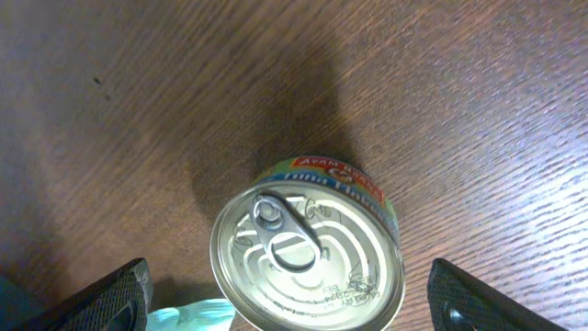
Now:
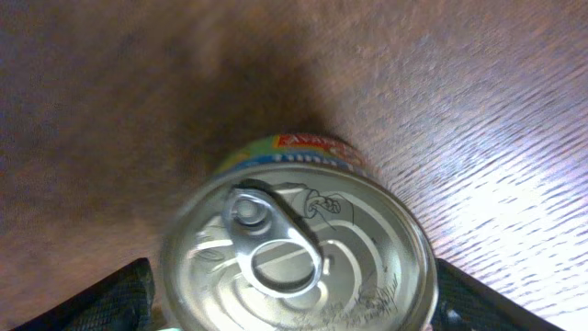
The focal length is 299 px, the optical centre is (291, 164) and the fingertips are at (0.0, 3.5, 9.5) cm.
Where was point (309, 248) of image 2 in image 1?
[309, 241]
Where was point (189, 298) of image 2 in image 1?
[231, 272]
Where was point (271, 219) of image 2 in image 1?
[283, 218]
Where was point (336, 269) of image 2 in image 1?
[332, 258]
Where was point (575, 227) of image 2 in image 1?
[572, 243]
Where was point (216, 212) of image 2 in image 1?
[247, 211]
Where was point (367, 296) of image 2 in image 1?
[356, 281]
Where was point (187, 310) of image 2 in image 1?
[230, 281]
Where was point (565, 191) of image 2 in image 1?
[556, 209]
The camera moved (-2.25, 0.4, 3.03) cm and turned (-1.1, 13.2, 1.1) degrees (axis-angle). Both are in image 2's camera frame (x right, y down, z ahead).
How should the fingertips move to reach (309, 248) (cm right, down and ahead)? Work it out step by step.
In image 1: (309, 241)
Lens distortion: small
Without the rotation = (309, 241) rotated by (1.1, -13.2, -1.1) degrees = (241, 236)
Shift in x = 241 - 309 = -68 px
Pixels from centre = 241 - 291 = -50 px
Depth = (focal length · move right - pixels from centre · move ahead) / shift = (299 · (-2.25) - (-50) · 3.03) / (-68) = (-672.75 - (-151.5)) / (-68) = -521.25 / (-68) = 7.7 cm
Right of the camera = (x - centre x) · depth / focal length = (309 - 291) · 7.7 / 299 = 0.5 cm
Down from the camera = (y - centre y) · depth / focal length = (248 - 164) · 7.7 / 299 = 2.2 cm
Offset = (right, down, depth) - fingertips = (0.5, 2.2, 7.7) - (0.0, 3.5, 9.5) = (0.5, -1.3, -1.8) cm
Between the fingers? no
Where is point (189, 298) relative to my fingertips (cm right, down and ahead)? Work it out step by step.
In image 1: (231, 272)
Lens distortion: small
Without the rotation = (231, 272) rotated by (1.1, -13.2, -1.1) degrees = (157, 275)
Shift in x = 157 - 189 = -32 px
Pixels from centre = 157 - 291 = -134 px
Depth = (focal length · move right - pixels from centre · move ahead) / shift = (299 · (-2.25) - (-134) · 3.03) / (-32) = (-672.75 - (-406.02)) / (-32) = -266.73 / (-32) = 8.3 cm
Right of the camera = (x - centre x) · depth / focal length = (189 - 291) · 8.3 / 299 = -2.8 cm
Down from the camera = (y - centre y) · depth / focal length = (298 - 164) · 8.3 / 299 = 3.7 cm
Offset = (right, down, depth) - fingertips = (-2.8, 3.7, 8.3) - (0.0, 3.5, 9.5) = (-2.8, 0.2, -1.2) cm
Between the fingers? maybe
